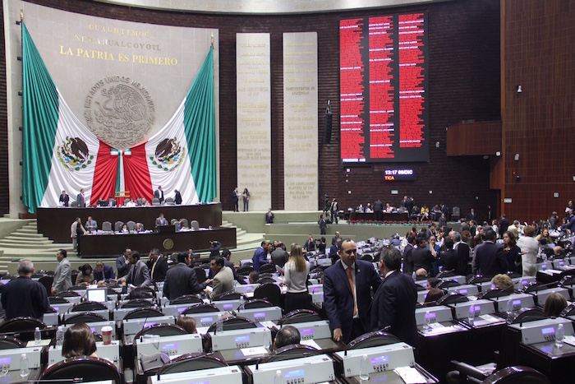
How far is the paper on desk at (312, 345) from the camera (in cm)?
438.3
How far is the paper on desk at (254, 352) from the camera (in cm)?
425.8
